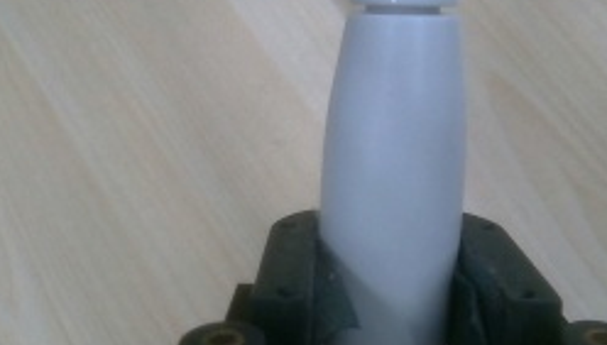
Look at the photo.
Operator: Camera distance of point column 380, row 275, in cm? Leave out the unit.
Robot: 8.2
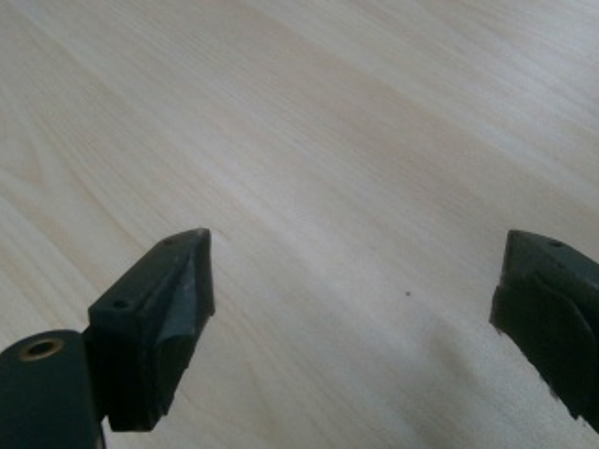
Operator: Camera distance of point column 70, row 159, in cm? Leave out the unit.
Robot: 16.8
